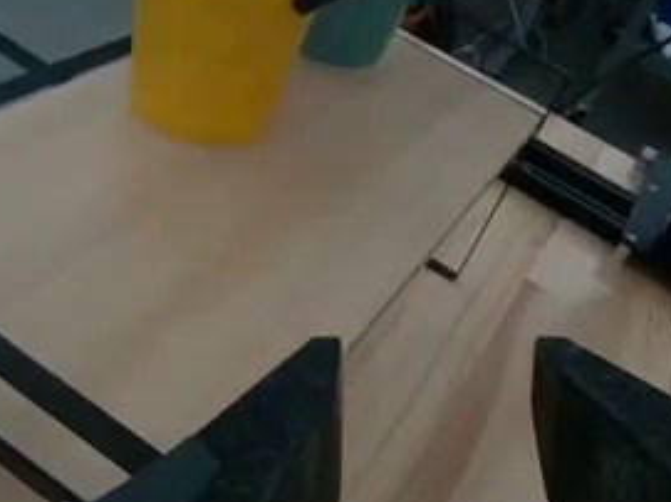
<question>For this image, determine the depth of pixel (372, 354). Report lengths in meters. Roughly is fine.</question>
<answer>The camera is 0.54 m from pixel (372, 354).</answer>
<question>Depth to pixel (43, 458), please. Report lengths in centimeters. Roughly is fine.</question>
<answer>It's 25 cm away.</answer>
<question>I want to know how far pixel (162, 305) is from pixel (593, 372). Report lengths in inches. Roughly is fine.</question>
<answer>About 10 in apart.</answer>
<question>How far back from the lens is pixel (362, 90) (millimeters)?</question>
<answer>490 mm.</answer>
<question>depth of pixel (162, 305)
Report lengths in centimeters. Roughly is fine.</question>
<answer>Estimated at 32 cm.</answer>
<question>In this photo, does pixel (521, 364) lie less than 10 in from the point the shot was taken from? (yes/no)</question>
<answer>No</answer>
